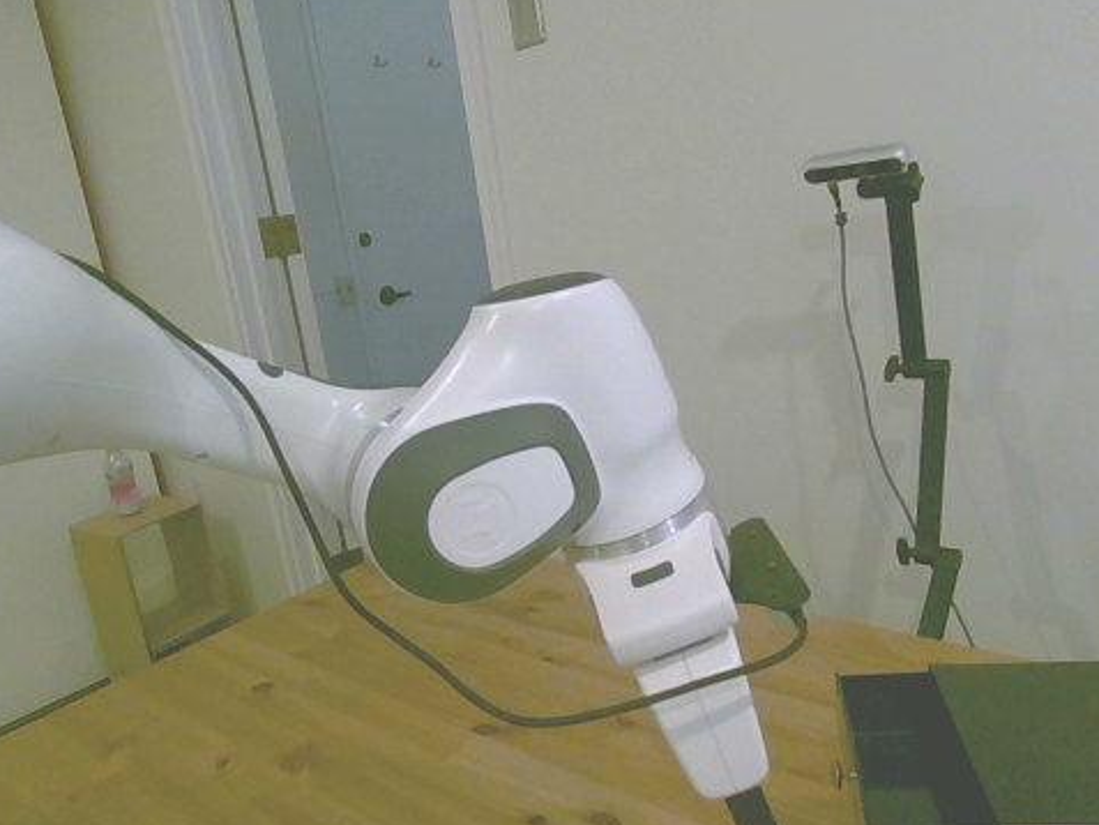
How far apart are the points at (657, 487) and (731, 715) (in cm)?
11.3
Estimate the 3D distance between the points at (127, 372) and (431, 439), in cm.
14.8
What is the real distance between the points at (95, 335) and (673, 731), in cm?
30.9
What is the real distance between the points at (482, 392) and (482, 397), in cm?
0.2
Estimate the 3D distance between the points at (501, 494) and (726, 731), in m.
0.152
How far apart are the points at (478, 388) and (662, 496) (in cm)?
10.8
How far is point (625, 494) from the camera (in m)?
0.448
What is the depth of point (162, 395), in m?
0.448
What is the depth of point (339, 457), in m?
0.482
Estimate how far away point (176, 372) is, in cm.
45.2
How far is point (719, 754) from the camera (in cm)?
42.2
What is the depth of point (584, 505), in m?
0.423
